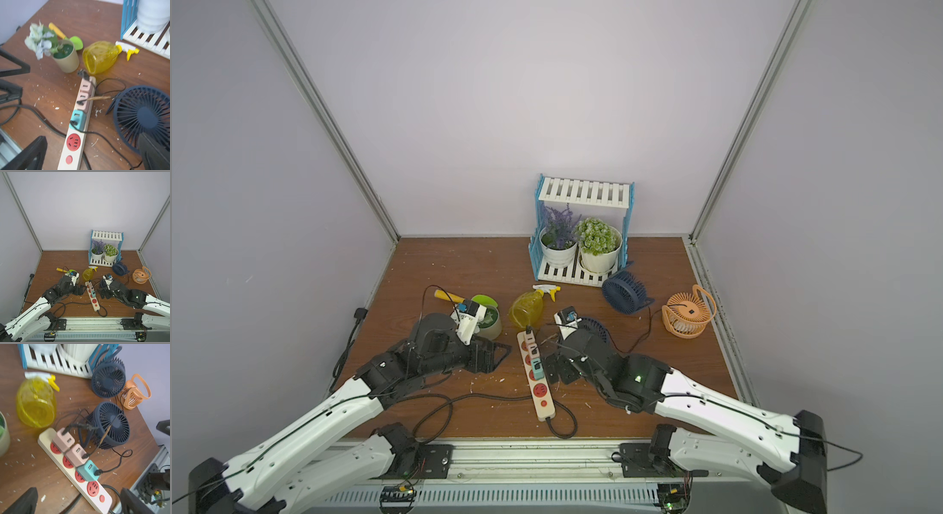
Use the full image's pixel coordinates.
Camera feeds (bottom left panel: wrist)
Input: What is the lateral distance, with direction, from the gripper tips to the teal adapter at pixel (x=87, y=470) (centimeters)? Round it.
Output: Maybe 2 centimeters right.
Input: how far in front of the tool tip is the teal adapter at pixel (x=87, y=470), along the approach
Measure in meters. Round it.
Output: Roughly 0.09 meters ahead of the tips.
